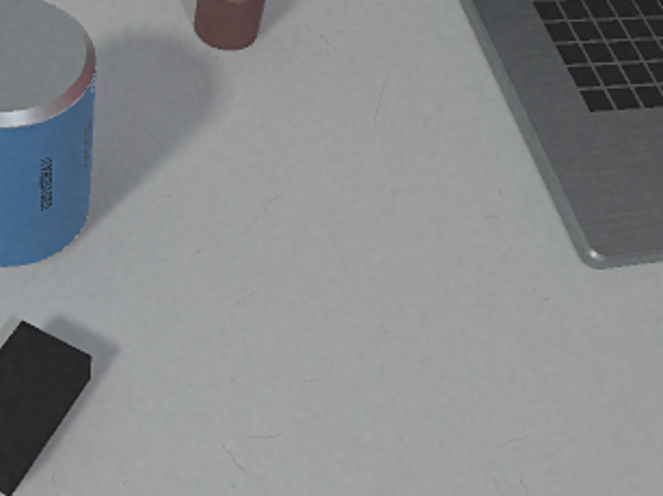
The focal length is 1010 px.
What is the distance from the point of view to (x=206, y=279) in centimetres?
48.9

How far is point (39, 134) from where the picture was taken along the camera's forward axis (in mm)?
395

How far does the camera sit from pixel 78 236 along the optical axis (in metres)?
0.487

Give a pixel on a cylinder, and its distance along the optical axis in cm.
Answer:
[229,3], 54.2 cm

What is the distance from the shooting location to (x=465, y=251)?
1.745 ft

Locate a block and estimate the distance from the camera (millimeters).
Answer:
(14, 408), 412 millimeters

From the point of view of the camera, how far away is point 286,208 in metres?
0.522

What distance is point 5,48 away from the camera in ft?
1.309

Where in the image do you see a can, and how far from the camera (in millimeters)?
[3,126], 383 millimeters

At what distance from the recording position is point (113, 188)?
506 millimetres

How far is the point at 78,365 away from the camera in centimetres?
42.8
